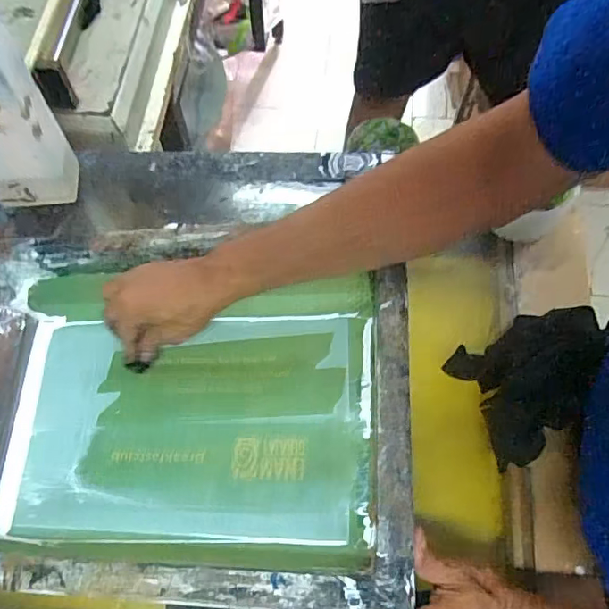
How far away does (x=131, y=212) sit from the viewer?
634 mm

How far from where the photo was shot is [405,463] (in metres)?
0.40

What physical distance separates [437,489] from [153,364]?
332 mm

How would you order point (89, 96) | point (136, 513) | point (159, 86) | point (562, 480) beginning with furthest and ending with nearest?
point (159, 86) → point (89, 96) → point (562, 480) → point (136, 513)

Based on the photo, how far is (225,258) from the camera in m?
0.45

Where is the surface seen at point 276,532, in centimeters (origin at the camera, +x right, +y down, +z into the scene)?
(-2.4, 20.0, 41.2)

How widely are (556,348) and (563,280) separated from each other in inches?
4.53

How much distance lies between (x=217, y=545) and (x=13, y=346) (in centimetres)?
28.9

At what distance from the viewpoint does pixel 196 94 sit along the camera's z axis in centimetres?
144.4

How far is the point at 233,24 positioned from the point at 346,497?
1.46 metres

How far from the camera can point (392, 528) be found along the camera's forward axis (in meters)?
0.37

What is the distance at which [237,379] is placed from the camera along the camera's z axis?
1.590 feet

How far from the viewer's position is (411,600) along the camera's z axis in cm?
34.7

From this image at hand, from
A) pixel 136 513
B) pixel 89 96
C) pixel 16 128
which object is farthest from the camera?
pixel 89 96

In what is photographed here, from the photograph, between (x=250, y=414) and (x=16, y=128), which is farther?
(x=16, y=128)

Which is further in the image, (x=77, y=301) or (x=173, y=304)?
(x=77, y=301)

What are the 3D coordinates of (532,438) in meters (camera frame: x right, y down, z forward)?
(0.222, 0.135, 0.494)

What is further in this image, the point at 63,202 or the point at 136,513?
the point at 63,202

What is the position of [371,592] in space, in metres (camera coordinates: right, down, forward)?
(0.050, 0.216, 0.351)

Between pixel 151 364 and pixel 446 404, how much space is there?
0.33m

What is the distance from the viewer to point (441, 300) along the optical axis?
61.5 centimetres

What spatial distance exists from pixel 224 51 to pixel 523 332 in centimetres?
132.2

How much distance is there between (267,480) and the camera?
1.426 feet
